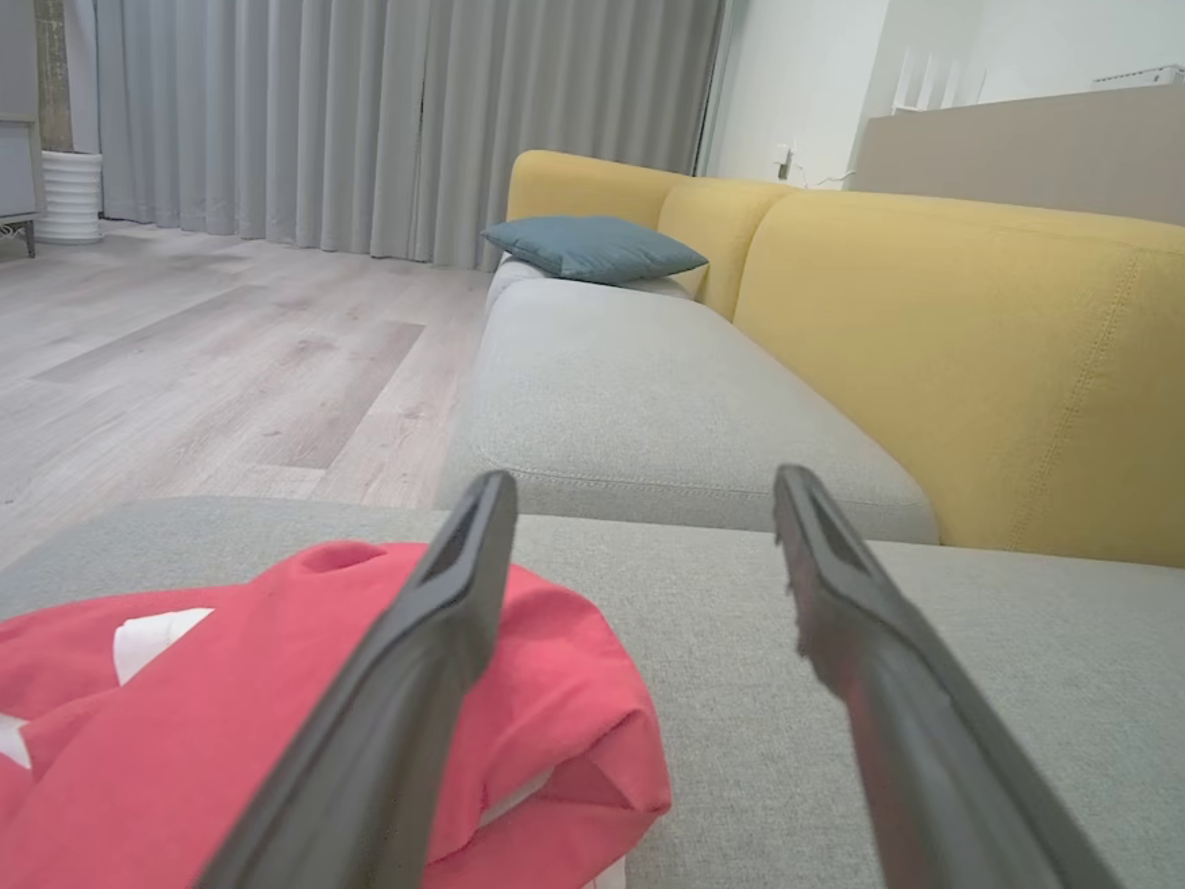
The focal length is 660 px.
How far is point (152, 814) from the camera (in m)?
0.17
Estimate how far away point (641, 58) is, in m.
3.45
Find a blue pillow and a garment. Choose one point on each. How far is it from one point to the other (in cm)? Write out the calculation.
Blue pillow: at (593, 247), depth ≈ 172.5 cm
Garment: at (183, 714), depth ≈ 19.8 cm
Difference across the image ≈ 56.9 cm
Depth difference = 172.5 - 19.8 = 152.7 cm
Straight-line distance = √(difference across the image² + depth difference²) = √(56.9² + 152.7²) = 163.0 cm
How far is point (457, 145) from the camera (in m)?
3.46
